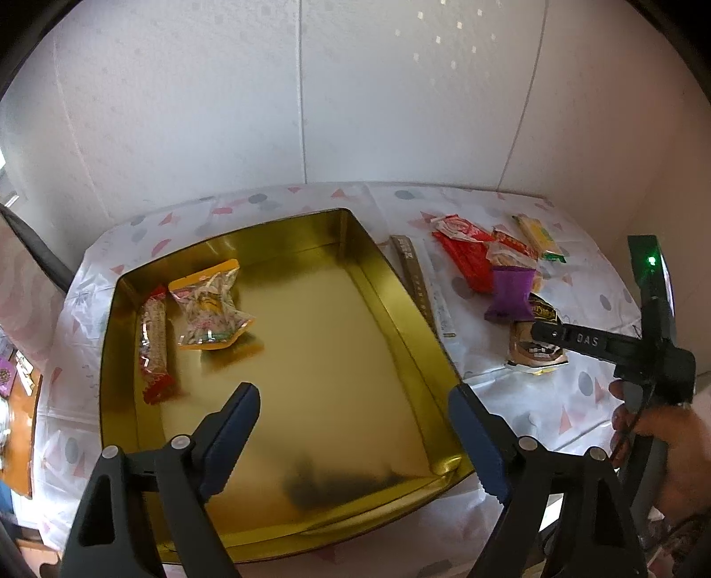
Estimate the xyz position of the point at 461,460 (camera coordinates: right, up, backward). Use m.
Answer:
(0.084, -0.118, -0.178)

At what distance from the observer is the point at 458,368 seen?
0.747 feet

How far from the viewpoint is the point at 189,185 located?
34.5 cm

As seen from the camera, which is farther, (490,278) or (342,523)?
(490,278)

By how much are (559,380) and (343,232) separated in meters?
0.286

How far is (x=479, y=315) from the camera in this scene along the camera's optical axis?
263 millimetres

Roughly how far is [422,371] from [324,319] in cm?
10.0

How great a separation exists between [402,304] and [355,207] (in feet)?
0.644

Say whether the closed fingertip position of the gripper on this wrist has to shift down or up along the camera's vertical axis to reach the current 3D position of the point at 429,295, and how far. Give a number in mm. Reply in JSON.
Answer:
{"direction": "up", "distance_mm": 49}

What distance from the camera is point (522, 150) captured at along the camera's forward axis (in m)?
0.379

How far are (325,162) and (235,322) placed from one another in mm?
287

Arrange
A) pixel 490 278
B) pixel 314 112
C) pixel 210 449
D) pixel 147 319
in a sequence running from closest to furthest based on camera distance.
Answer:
pixel 210 449
pixel 147 319
pixel 490 278
pixel 314 112

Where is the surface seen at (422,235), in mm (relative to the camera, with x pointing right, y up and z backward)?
(88, 94, -332)

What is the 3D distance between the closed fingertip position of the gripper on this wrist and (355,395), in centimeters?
8.9

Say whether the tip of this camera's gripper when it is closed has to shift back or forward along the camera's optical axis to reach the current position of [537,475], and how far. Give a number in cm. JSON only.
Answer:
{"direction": "back", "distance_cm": 7.7}

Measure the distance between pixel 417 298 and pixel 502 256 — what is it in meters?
0.126

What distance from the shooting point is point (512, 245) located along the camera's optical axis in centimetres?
31.7

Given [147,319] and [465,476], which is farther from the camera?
[147,319]

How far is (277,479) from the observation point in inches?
6.63

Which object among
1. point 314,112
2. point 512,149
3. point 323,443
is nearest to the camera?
point 323,443

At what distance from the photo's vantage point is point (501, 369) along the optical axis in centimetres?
22.8

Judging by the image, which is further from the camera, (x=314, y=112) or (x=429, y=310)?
(x=314, y=112)

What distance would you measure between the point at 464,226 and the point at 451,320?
0.437ft

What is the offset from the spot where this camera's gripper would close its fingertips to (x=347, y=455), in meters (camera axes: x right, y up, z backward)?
(-0.004, -0.075, -0.053)

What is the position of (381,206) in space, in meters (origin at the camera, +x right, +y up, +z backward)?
(0.039, 0.144, -0.363)

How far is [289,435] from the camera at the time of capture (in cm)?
19.0

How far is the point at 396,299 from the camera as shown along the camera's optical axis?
0.755 ft
